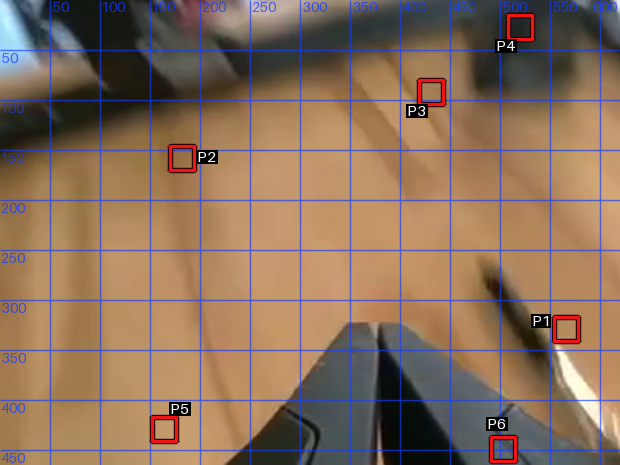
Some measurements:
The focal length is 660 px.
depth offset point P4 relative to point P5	15 cm.
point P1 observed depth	32 cm.
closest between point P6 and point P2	Point P6.
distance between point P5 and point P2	24 cm.
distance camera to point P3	51 cm.
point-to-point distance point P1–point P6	28 cm.
